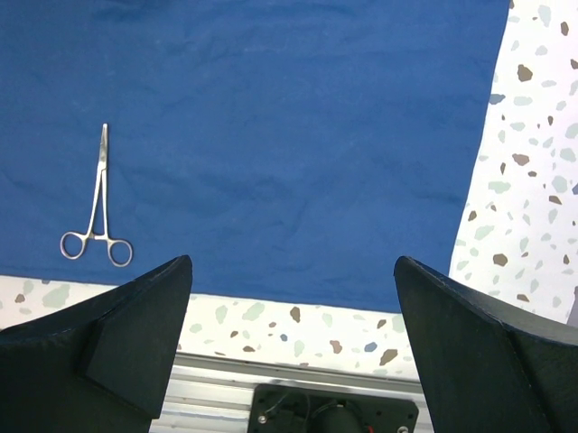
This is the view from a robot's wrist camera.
### Which is further off, the surface at x=240, y=402 or the surface at x=404, y=77?
the surface at x=240, y=402

### What's the depth to the clamp near x=102, y=162?
34.3 centimetres

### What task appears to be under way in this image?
The gripper appears to be positioned to pick up or handle the metal surgical-style instrument.

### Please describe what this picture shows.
A metal clamp resembling scissors lies on a blue cloth spread over a speckled white surface, with two dark gripper fingers visible at the lower edge.

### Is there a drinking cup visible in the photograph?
No, there is no drinking cup visible.

